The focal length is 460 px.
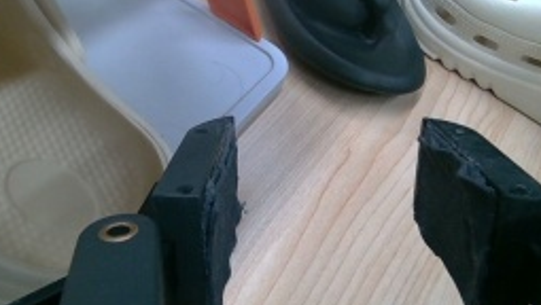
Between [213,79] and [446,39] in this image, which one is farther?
[446,39]

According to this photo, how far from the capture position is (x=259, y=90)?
0.28m

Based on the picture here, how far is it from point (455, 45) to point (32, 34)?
29.6cm

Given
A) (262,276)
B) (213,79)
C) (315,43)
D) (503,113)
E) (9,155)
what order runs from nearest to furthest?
(9,155), (262,276), (213,79), (315,43), (503,113)

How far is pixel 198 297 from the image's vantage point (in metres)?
0.08

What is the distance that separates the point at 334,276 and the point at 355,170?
7.2cm

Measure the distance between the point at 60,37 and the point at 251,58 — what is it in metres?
0.13

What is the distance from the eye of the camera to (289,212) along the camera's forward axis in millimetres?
249

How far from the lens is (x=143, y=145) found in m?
0.17

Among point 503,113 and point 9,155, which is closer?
point 9,155

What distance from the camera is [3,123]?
187 mm

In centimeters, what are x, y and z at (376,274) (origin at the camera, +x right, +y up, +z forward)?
(5.6, -6.4, 24.1)

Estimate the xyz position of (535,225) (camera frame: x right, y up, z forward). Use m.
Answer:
(0.043, -0.012, 0.072)

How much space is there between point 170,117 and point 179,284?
0.18 m

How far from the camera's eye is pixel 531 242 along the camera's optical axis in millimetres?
74

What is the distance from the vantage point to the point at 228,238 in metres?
0.10

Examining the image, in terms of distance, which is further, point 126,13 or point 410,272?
point 126,13

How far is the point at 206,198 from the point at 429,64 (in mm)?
327

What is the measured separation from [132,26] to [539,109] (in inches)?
11.96

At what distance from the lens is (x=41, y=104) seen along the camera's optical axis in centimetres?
19.1

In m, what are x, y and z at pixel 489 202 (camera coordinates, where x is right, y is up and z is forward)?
(0.036, -0.008, 0.074)

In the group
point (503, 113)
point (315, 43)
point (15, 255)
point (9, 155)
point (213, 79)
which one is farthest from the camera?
point (503, 113)

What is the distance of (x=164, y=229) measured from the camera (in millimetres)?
77
